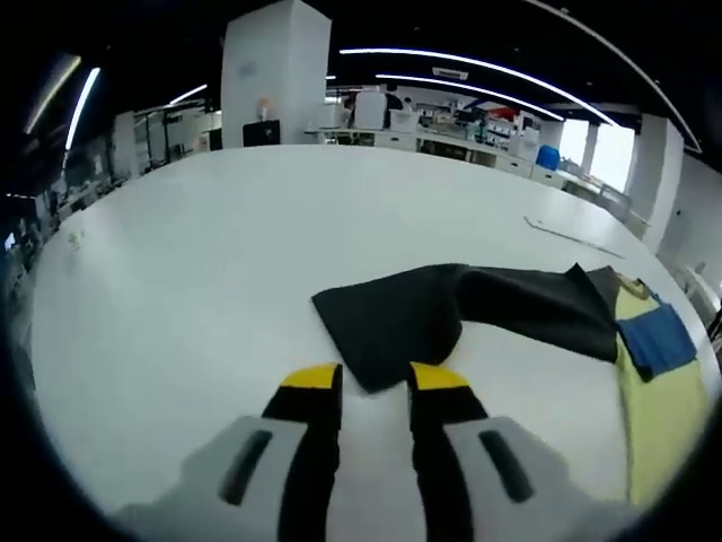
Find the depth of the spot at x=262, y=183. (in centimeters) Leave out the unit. 45.3
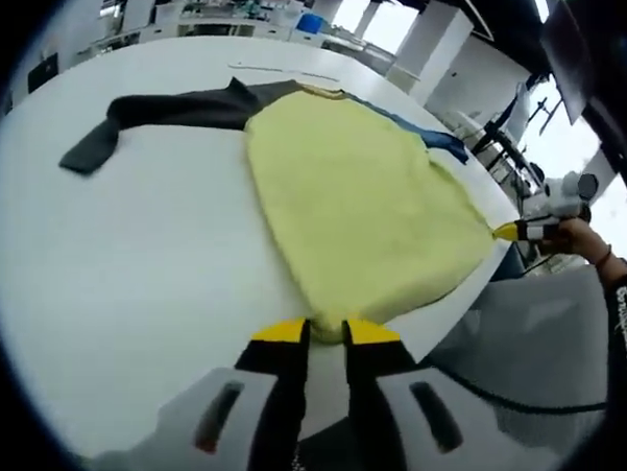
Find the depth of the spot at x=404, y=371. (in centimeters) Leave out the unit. 6.6
